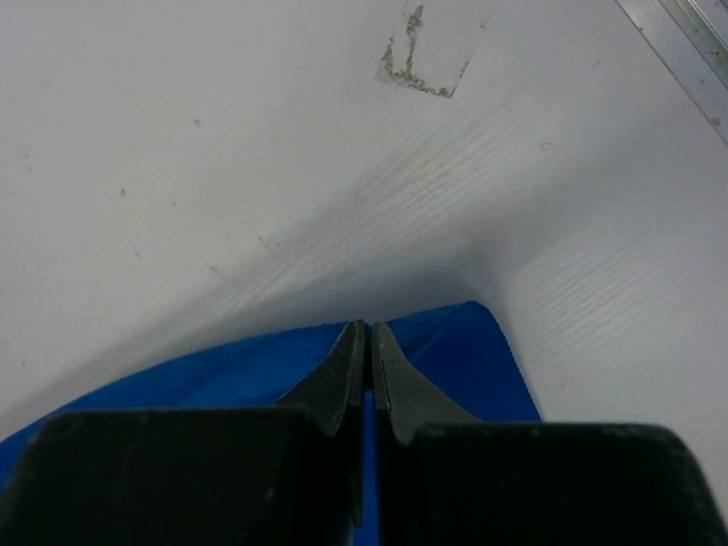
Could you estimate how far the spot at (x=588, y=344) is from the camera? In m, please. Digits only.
0.243
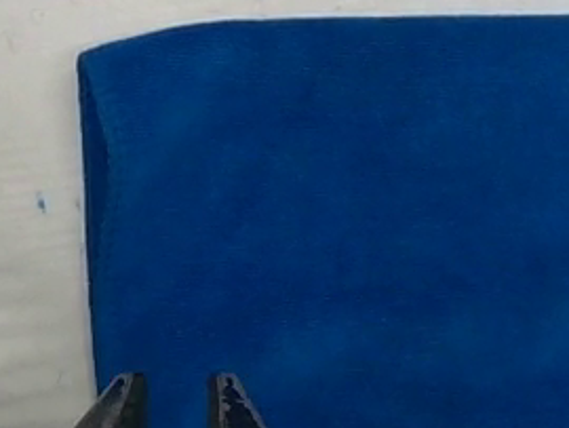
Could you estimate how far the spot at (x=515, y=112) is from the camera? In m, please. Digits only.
0.258
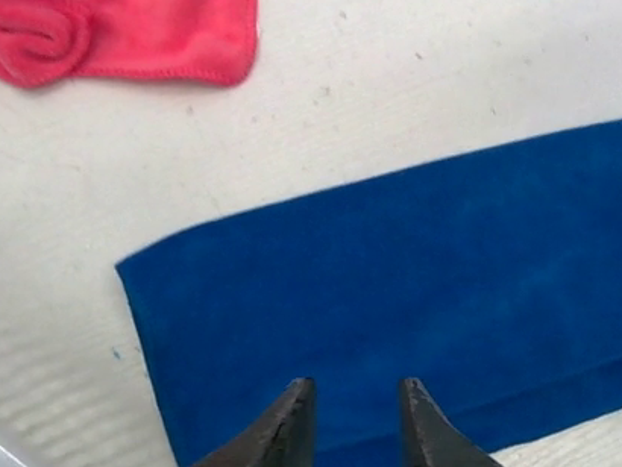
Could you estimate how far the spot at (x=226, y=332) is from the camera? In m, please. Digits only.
0.304
